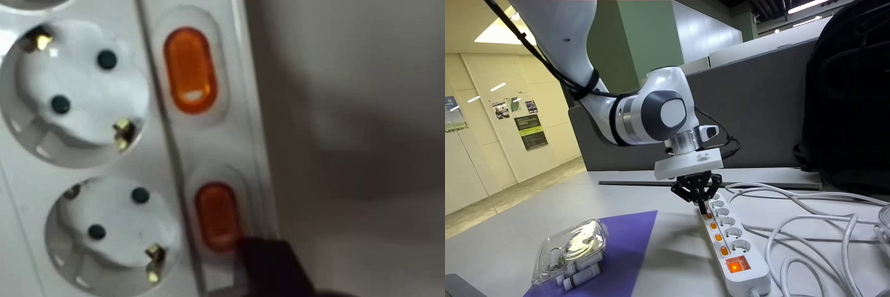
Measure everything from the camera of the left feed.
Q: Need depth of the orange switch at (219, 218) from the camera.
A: Approximately 17.0 centimeters.
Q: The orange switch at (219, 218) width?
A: Approximately 1.2 centimeters.
